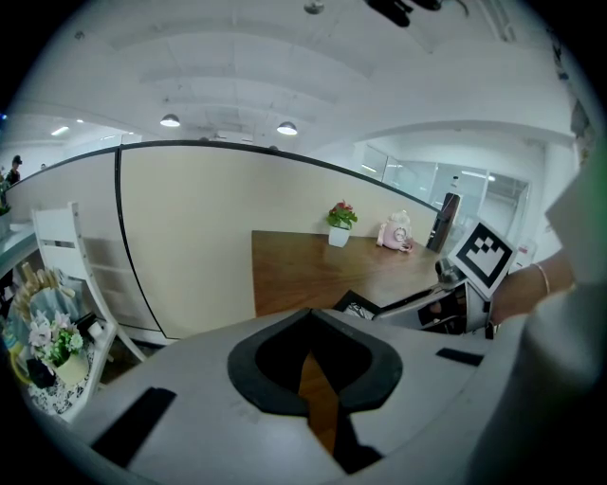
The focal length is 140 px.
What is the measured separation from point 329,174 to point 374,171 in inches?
153.62

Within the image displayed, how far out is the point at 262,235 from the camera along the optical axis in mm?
454

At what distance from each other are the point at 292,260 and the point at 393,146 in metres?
4.649

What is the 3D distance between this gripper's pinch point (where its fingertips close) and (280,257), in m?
0.252

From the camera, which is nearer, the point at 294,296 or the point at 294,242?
the point at 294,296

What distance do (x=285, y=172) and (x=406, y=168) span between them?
14.450ft

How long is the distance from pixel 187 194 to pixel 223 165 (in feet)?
0.481

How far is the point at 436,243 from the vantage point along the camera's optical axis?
4.155ft

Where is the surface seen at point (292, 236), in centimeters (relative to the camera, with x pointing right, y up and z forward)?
(-5.1, 1.4, 49.5)

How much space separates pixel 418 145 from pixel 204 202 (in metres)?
4.639

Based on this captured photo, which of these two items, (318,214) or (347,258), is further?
(318,214)

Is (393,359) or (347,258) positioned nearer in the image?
(393,359)

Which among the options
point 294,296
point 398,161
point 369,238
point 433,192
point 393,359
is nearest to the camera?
point 393,359

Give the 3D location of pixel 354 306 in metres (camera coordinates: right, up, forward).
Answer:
(0.073, -0.103, 0.204)

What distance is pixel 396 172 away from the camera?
3.539m

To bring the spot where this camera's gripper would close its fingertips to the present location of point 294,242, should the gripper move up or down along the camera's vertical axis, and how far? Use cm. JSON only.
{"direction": "up", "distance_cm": 4.5}

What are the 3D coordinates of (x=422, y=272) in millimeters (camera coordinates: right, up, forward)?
(408, -114, 421)

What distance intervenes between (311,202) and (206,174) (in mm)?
362

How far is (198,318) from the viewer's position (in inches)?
20.58

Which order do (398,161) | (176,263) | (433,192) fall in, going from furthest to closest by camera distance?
(398,161)
(433,192)
(176,263)

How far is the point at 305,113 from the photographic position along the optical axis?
3.401m

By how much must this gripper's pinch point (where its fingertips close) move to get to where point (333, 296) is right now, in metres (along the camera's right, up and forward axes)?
(0.040, -0.052, 0.142)

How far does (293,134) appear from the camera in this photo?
3184 mm

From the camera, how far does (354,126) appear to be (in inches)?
100.92

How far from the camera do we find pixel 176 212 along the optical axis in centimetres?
36.2

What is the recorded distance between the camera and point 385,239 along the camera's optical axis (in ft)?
1.905

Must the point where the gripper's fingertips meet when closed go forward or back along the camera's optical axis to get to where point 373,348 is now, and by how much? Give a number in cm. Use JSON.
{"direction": "back", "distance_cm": 6.0}
